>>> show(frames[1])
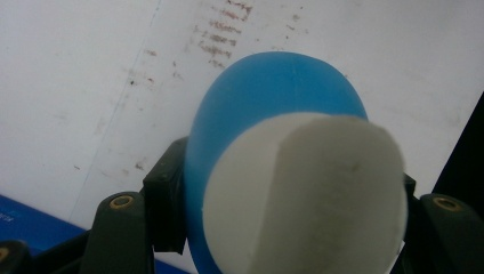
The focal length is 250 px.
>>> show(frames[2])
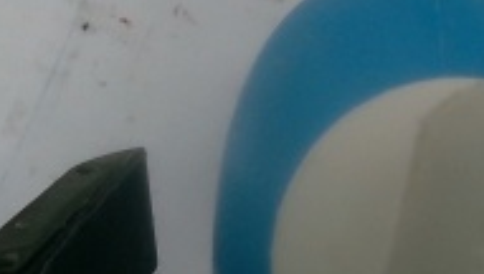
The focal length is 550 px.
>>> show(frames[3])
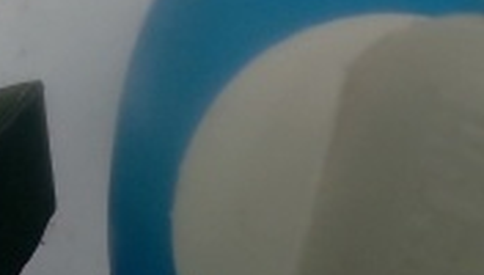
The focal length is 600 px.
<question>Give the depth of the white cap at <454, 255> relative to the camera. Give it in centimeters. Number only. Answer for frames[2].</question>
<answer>3.8</answer>
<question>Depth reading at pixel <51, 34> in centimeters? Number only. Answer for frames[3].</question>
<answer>22.7</answer>
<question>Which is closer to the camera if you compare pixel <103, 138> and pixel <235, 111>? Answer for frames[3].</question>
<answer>pixel <235, 111></answer>
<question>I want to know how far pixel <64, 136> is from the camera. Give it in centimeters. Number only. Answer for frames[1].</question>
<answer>22.7</answer>
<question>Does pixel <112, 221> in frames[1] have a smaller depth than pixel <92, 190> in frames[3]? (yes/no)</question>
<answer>Yes</answer>
